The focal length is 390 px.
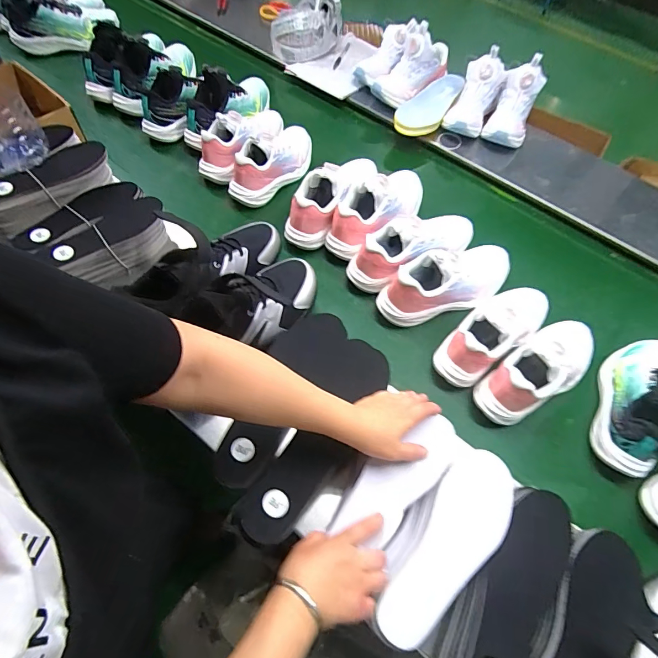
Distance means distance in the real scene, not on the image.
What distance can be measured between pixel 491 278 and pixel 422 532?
438 mm

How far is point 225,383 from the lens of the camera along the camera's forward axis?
0.376 meters

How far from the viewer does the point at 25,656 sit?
0.169 m

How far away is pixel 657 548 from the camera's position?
20.74 inches

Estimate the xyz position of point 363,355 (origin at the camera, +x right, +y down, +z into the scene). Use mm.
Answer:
(51, 39, 574)

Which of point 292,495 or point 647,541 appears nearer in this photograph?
point 292,495

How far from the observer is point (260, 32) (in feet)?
3.676

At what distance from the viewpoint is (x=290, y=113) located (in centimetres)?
109.1

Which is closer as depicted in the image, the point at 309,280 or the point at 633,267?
the point at 309,280

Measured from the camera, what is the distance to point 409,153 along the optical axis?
92.9 cm

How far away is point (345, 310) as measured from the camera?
690mm

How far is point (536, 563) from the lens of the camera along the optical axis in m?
0.450

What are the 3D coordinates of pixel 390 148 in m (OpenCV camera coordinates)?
(0.148, -0.435, 0.936)

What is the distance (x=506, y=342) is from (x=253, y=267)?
0.408 metres

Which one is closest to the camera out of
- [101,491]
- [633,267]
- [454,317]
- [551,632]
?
[101,491]

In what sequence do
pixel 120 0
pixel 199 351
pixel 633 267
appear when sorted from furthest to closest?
1. pixel 120 0
2. pixel 633 267
3. pixel 199 351

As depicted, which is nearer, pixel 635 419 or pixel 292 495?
pixel 292 495

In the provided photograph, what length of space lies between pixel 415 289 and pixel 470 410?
0.210m

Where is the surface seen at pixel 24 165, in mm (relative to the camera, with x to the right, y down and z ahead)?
(-505, -271, 648)

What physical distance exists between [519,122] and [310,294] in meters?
0.657

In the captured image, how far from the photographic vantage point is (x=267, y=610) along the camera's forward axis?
1.130 feet

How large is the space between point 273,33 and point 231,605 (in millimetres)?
1457

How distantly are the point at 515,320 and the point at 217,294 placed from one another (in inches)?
16.94
